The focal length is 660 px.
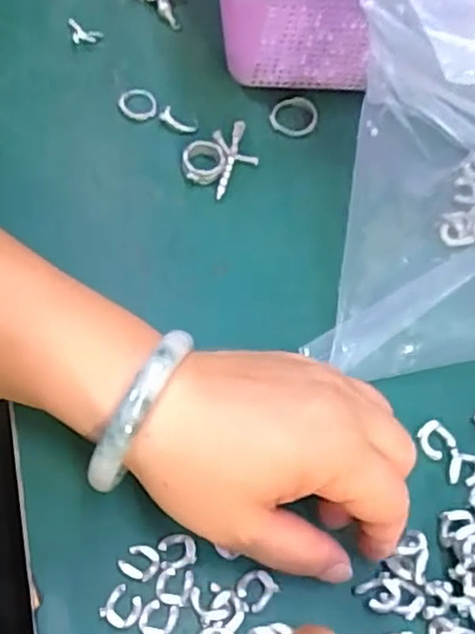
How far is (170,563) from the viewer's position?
26.1 centimetres

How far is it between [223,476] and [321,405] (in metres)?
0.041

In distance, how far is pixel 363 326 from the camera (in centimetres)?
33.0

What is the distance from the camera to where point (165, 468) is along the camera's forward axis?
22.2 cm

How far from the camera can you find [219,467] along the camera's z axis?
0.220 metres

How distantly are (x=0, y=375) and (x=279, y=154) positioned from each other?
8.12 inches

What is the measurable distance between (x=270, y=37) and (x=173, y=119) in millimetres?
60

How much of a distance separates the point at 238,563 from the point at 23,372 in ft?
0.389

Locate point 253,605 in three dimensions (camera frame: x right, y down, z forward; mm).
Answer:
(7, 119, 258)

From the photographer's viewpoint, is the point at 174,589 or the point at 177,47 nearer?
the point at 174,589

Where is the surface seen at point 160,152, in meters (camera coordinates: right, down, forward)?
(-0.043, -0.082, 0.371)

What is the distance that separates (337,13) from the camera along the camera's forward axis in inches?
13.56

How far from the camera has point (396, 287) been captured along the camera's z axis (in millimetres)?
350

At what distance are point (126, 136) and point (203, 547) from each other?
0.223m

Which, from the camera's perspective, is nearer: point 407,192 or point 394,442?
point 394,442

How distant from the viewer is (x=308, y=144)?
15.27 inches

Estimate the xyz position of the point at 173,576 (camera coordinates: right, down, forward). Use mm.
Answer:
(-26, 108, 258)

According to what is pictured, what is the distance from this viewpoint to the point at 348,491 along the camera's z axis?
0.230 meters

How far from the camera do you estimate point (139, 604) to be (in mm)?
249

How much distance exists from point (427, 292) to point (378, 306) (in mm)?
28

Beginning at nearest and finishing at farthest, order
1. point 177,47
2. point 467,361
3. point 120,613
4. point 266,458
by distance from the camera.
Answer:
point 266,458
point 120,613
point 467,361
point 177,47

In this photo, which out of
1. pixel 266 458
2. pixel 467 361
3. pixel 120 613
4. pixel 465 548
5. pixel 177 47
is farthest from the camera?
pixel 177 47
